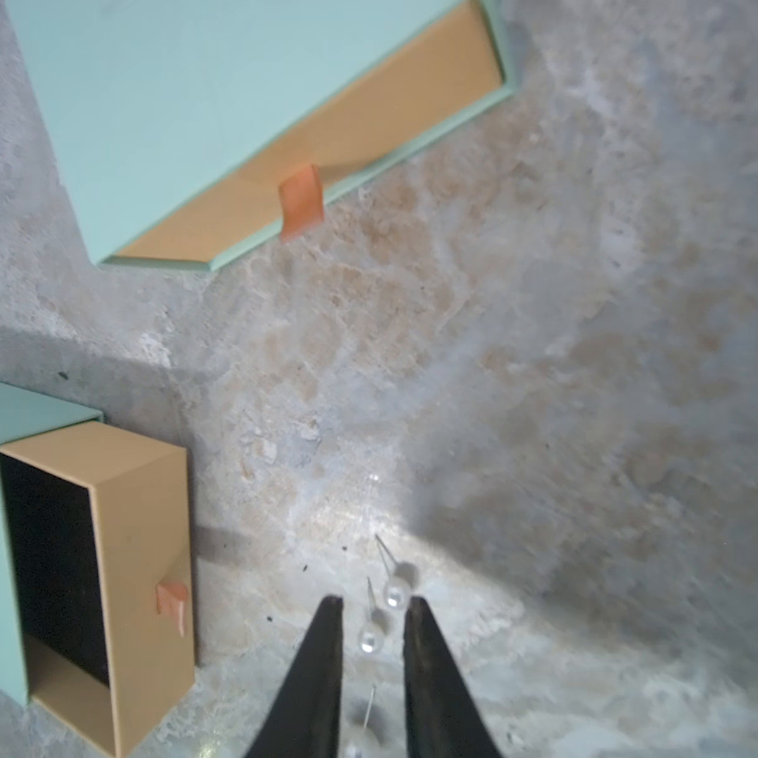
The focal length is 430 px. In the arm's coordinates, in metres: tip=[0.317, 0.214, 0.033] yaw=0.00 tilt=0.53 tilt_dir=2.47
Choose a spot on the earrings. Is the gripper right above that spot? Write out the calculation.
Earrings: pixel (395, 595)
Where the gripper would land: (414, 569)
Offset right in the picture ≈ -0.006 m
Offset up in the picture ≈ -0.009 m
Picture right, in the arm's axes = (cos(yaw), sin(yaw)) = (cos(0.00), sin(0.00)) = (1.000, 0.000)
Picture up, in the arm's axes = (-sin(yaw), cos(yaw)) = (0.000, 1.000)
Move = offset right × picture right + offset up × picture up = -0.006 × (1.000, 0.000) + (-0.009) × (0.000, 1.000) = (-0.006, -0.009) m
Goal = tip + move = (0.317, 0.214) + (-0.006, -0.009) = (0.311, 0.205) m
Length of the move = √((-0.006)² + (-0.009)²) = 0.011 m
Lined up (within 0.02 m)? 0.011 < 0.02, so yes
